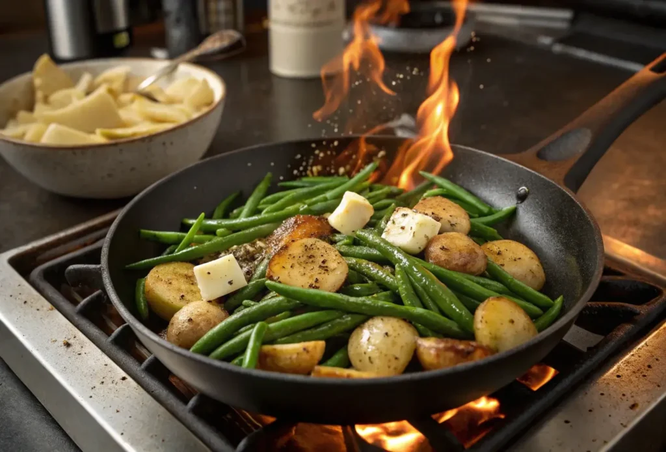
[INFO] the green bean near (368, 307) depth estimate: 20.1 in.
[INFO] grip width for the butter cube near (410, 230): 1.0 in.
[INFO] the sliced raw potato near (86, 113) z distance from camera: 28.3 in.
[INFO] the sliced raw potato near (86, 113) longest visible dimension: 2.3 in.
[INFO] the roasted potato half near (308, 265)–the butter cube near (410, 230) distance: 2.6 in.
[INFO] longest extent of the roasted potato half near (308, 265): 1.7 in.
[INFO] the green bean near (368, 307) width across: 0.3 in.
